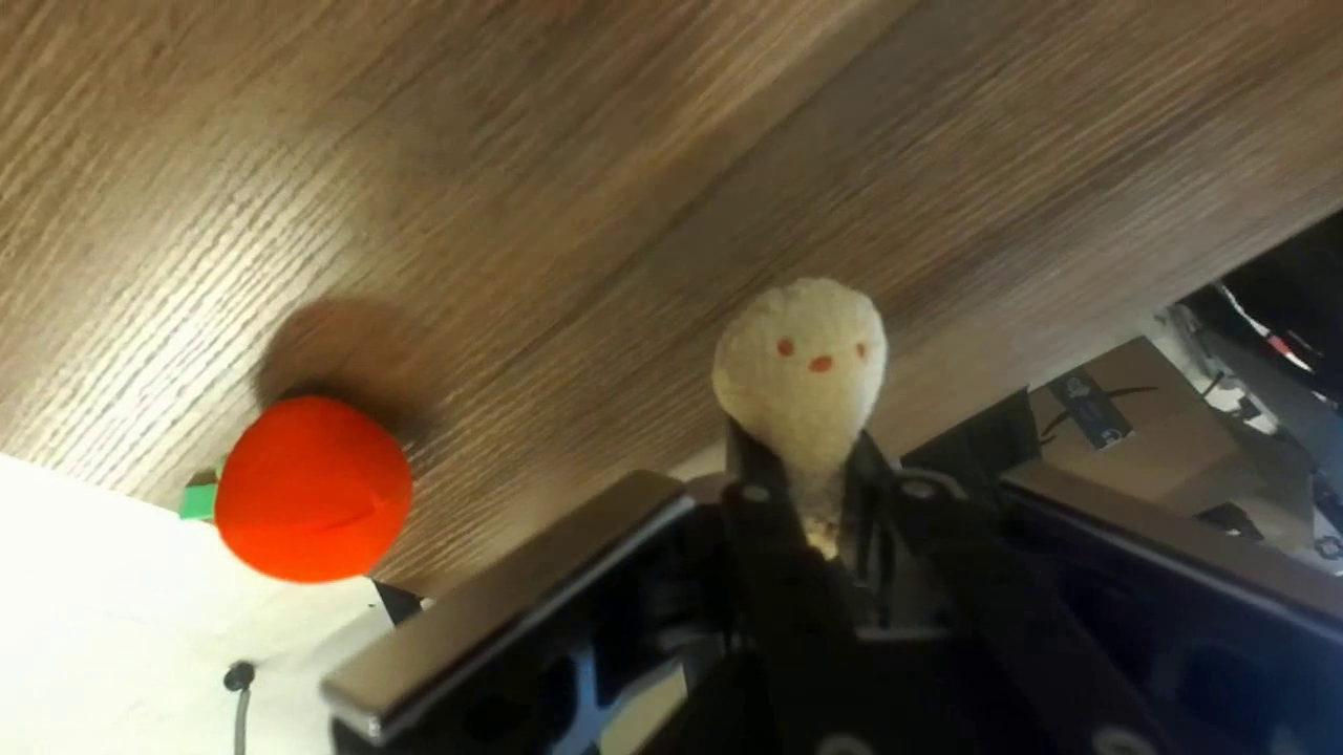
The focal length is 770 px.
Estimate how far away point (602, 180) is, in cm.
19.5
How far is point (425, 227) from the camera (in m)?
0.196
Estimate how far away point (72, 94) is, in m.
0.160
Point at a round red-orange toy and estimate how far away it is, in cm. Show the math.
Pixel: (315, 480)
Opposite edges: (263, 572), (363, 415)
Span in pixels = √((363 − 263)² + (572 − 415)²) = 186 px
Physical span ≈ 4.8 cm
Distance from the camera = focal length × physical span / span in pixels = 770 × 4.8 / 186 = 19.9 cm
